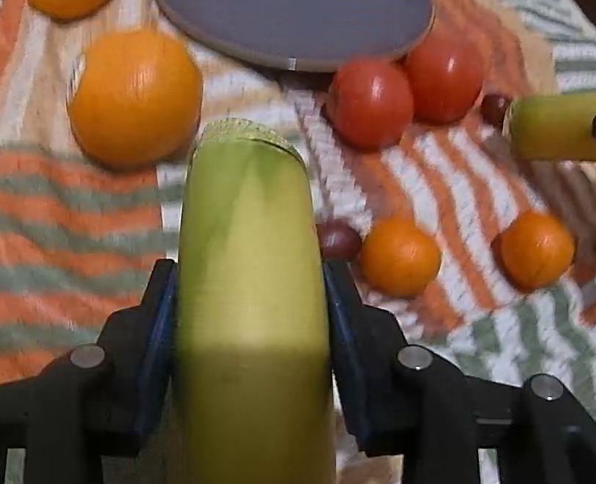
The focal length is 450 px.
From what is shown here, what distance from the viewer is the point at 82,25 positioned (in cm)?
24.3

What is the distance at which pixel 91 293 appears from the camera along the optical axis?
0.535 ft

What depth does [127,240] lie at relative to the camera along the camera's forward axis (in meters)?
0.186

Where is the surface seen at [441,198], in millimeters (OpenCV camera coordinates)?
(71, -20, 216)

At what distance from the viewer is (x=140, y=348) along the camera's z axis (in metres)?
0.084

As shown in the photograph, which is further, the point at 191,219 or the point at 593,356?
the point at 593,356

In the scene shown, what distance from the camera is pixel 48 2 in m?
0.226

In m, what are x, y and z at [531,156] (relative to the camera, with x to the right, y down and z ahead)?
(0.128, -0.041, 0.218)

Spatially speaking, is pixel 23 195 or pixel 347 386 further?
pixel 23 195

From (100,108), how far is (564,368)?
0.237 metres

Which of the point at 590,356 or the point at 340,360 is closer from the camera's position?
the point at 340,360

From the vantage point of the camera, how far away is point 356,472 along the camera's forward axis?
0.498ft

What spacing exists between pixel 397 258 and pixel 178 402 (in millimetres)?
109

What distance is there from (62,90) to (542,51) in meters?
0.335

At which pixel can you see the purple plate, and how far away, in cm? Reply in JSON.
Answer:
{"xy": [290, 1], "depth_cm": 26.5}

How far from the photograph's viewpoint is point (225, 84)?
0.734 feet

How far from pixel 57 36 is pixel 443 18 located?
269mm

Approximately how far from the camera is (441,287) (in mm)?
197
